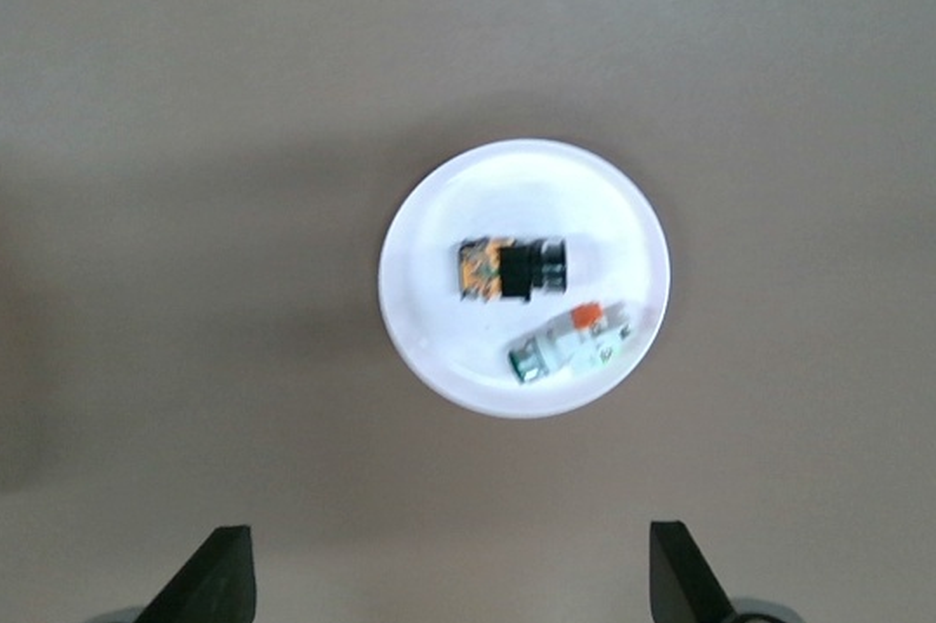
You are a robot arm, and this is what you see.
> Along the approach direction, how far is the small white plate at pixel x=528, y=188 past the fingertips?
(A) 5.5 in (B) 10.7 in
B
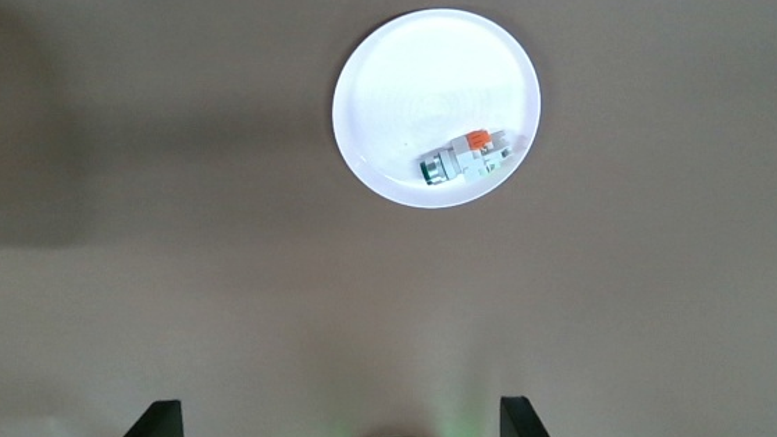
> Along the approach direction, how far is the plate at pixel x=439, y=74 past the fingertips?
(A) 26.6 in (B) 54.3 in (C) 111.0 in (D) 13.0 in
D
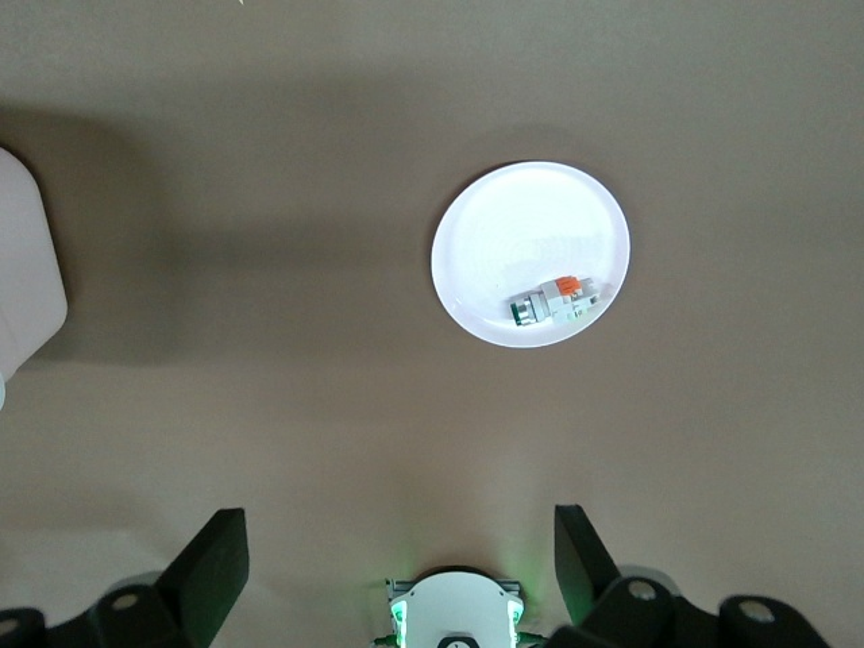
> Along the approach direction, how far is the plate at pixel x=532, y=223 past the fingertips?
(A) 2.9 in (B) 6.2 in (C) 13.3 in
C
